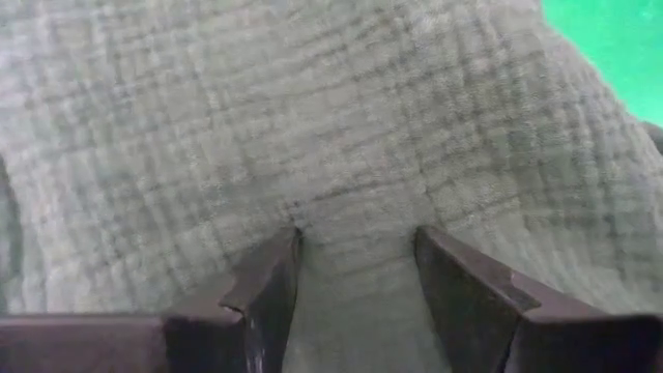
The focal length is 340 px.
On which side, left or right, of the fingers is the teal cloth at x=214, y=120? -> Left
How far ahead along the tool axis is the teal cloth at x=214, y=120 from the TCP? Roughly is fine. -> 1 cm
